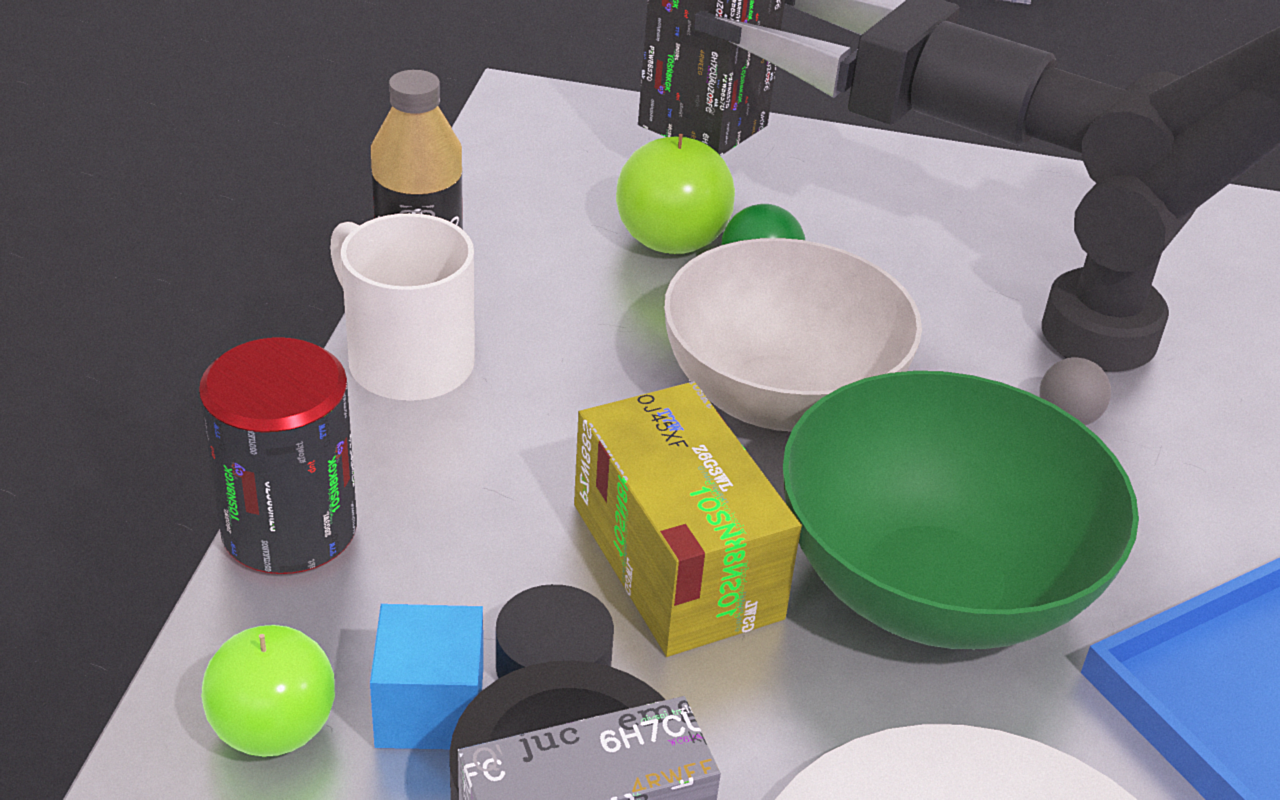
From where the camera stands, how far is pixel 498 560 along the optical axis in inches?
35.36

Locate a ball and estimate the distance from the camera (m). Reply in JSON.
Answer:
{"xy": [1077, 388], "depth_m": 0.986}

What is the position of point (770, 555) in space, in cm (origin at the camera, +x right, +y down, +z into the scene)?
(6.7, 7.9, 83.5)

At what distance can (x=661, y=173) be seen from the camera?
3.553 feet

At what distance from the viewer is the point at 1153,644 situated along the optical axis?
872mm

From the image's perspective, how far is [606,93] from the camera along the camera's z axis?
1.296 m

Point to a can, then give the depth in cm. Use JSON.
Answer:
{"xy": [280, 454], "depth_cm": 82.1}

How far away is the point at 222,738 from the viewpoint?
2.528ft

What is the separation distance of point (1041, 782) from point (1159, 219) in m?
0.369

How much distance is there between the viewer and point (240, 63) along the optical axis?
272.8cm

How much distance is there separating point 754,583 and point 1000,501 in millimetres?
176

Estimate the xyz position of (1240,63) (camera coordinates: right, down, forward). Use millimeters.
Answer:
(340, -191, 926)

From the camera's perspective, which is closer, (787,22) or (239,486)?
(239,486)

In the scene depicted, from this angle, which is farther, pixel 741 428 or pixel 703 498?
pixel 741 428

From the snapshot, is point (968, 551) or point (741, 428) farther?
point (741, 428)

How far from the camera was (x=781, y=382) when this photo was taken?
102.5cm

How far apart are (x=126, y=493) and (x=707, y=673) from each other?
1266mm

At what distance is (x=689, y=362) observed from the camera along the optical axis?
956mm

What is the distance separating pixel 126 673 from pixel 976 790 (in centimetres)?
118.1
